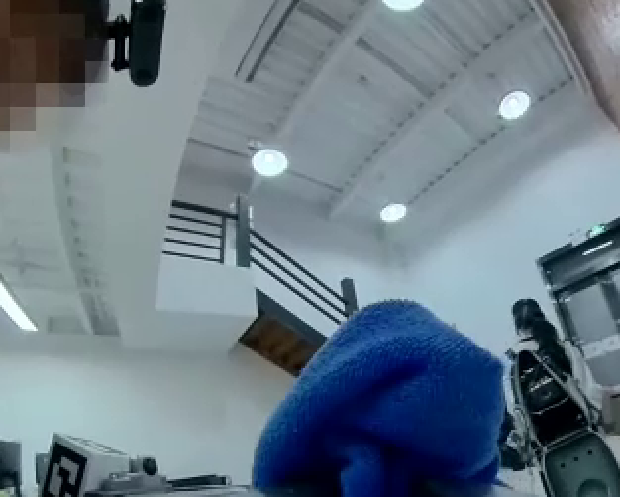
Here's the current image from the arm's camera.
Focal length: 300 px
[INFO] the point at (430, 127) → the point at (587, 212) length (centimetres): 325
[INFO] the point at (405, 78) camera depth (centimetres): 479
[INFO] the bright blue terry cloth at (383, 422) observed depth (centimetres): 8
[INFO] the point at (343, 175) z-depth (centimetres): 652
